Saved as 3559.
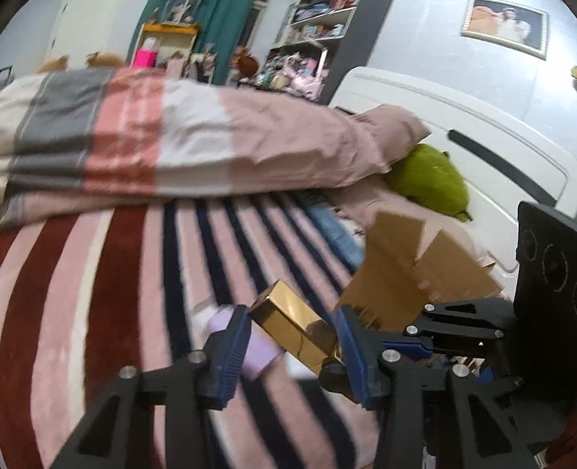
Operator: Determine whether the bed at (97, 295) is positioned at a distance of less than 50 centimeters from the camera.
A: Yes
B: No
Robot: A
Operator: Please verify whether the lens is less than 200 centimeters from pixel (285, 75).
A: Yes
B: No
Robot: A
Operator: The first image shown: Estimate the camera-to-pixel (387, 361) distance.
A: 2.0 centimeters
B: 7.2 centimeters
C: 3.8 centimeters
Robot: B
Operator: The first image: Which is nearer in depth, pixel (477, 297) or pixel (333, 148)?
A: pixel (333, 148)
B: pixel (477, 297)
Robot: B
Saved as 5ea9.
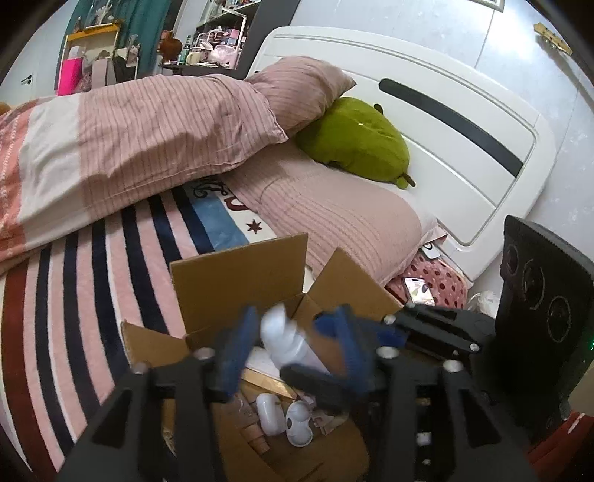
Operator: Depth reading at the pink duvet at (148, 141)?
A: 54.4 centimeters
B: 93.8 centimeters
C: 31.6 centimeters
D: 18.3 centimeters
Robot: C
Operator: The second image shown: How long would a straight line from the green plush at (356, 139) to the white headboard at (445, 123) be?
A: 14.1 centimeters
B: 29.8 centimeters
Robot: B
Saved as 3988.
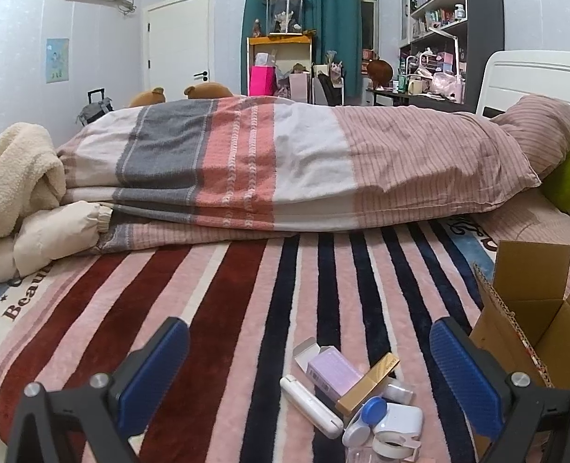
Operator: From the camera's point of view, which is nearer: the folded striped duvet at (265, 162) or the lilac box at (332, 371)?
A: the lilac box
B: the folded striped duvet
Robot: A
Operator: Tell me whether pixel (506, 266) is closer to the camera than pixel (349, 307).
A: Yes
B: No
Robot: A
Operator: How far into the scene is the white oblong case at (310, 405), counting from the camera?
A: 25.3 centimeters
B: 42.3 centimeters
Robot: A
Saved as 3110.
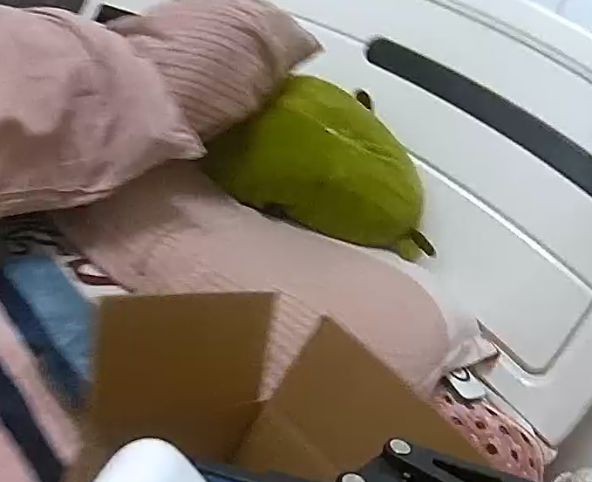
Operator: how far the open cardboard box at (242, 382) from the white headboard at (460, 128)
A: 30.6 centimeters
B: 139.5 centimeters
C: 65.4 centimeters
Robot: C
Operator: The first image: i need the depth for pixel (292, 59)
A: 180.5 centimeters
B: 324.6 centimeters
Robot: A
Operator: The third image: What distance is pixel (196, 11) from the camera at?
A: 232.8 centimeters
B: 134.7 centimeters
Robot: A
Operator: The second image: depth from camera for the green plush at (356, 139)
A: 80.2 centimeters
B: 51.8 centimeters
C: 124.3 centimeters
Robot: B
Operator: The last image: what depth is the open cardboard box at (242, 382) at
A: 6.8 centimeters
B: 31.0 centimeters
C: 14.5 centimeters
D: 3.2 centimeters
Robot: B
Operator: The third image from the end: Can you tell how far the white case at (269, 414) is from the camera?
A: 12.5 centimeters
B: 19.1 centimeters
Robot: B
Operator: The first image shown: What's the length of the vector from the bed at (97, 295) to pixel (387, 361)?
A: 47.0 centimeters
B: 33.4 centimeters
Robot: B
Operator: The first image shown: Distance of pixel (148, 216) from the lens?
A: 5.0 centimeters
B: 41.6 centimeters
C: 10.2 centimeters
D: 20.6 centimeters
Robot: B
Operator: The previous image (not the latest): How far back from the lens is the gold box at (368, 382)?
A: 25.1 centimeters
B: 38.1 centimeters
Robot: A
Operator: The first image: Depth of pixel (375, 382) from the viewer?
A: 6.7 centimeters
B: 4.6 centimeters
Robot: A
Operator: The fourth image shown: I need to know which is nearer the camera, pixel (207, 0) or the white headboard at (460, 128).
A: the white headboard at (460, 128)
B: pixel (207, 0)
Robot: B
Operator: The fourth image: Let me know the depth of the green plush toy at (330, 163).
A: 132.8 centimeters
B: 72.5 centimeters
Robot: B
